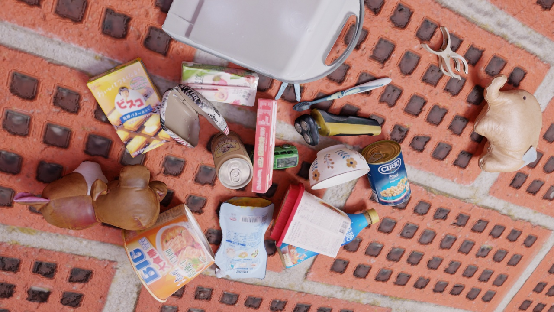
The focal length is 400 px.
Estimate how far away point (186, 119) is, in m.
0.568
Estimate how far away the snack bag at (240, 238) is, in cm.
79.5
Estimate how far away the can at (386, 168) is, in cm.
78.1
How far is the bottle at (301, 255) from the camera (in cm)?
82.0
